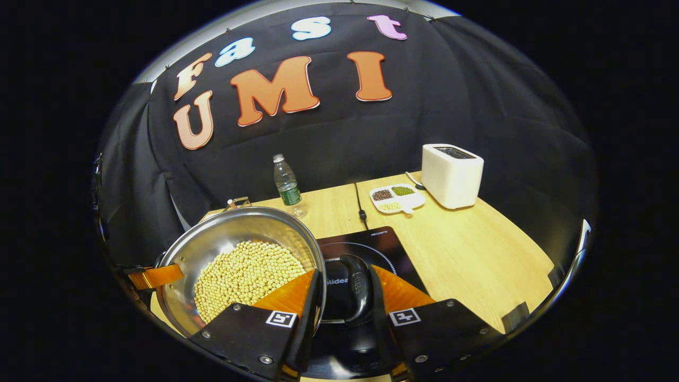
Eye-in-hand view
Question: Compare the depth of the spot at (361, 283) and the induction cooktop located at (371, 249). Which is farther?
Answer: The induction cooktop located at (371, 249).

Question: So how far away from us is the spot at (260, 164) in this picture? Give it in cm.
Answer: 73.0 cm.

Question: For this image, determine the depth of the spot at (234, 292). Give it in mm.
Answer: 160 mm.

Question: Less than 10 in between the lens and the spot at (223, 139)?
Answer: No.

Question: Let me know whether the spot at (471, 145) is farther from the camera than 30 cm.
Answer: Yes.

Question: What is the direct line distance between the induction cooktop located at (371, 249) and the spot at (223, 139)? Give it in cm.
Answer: 81.7 cm.

